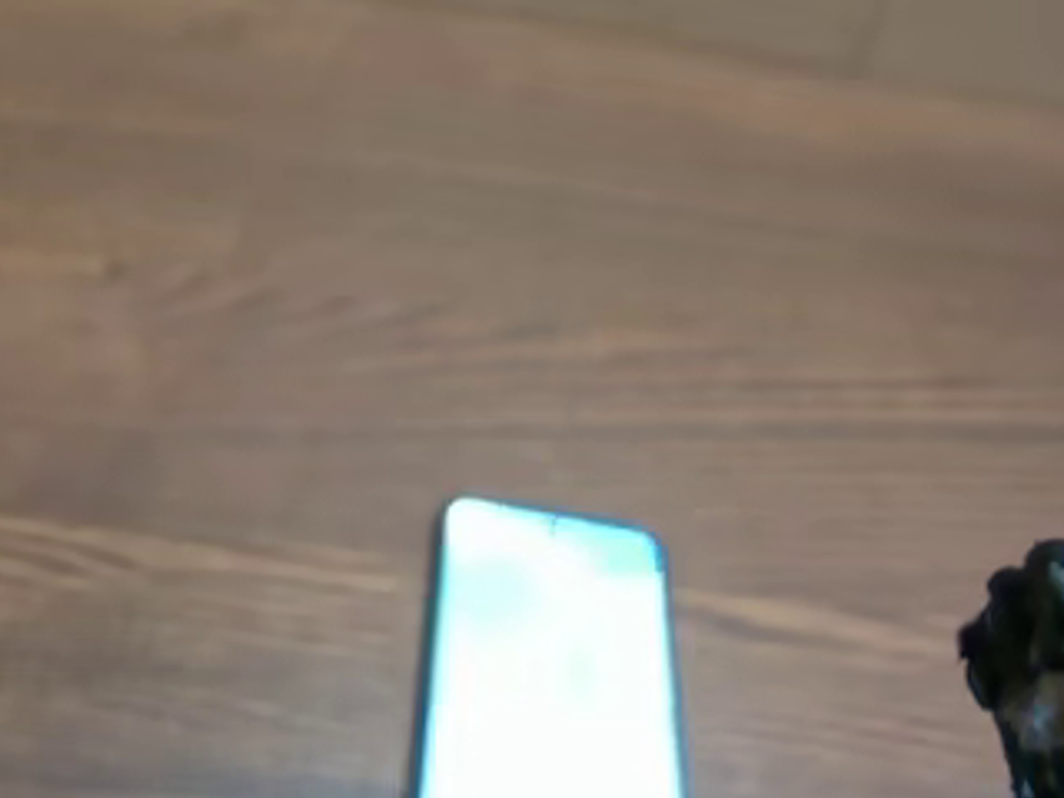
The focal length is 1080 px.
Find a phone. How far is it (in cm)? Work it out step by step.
Position in the image: (546, 709)
Opposite edges: (427, 666), (673, 666)
Size in the image = 673 - 427 = 246 px
Real size ≈ 7.8 cm
Depth = focal length × real size / size in the image = 1080 × 7.8 / 246 = 34.2 cm
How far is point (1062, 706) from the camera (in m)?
0.08
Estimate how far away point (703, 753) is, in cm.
32.0
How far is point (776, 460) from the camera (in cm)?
41.2
